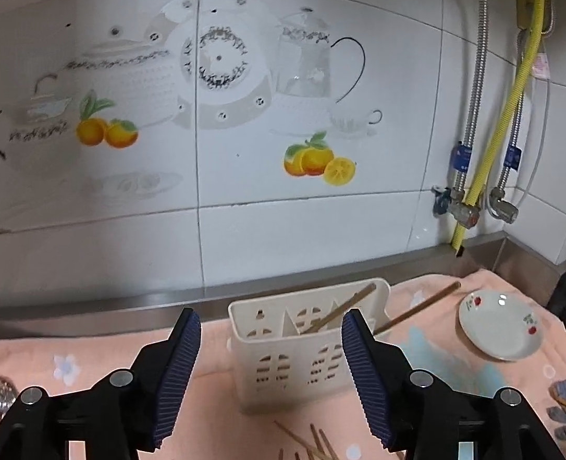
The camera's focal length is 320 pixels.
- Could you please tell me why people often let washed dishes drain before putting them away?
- Draining lets the water run off so the dishes are not put away wet.
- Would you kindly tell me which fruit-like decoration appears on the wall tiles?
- The tiles are decorated with orange and yellow citrus-like fruits with green leaves.
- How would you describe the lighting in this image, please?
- Bright and fairly even.
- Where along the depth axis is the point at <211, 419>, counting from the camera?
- 339 mm
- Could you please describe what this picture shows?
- A white compartmented holder stands on a pinkish patterned surface in front of a tiled kitchen wall, with two black gripper fingers in the foreground and a round white dish and some pipes on the right.
